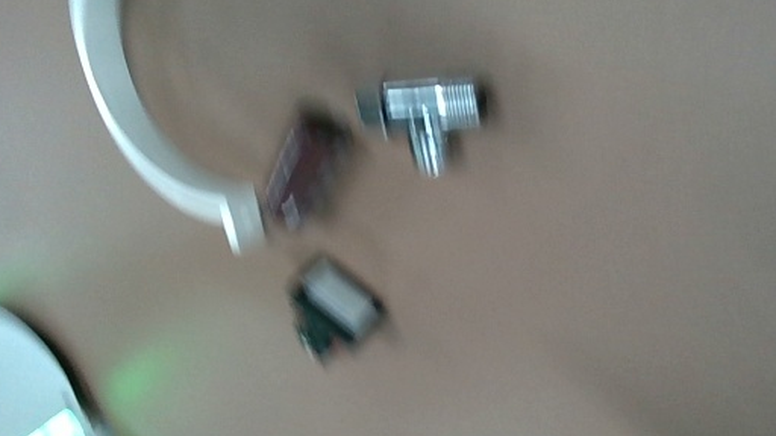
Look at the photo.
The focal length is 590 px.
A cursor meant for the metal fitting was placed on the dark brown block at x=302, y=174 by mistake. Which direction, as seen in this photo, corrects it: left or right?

Right

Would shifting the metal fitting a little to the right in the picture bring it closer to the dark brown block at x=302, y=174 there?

No

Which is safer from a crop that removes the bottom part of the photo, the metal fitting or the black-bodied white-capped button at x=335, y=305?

The metal fitting

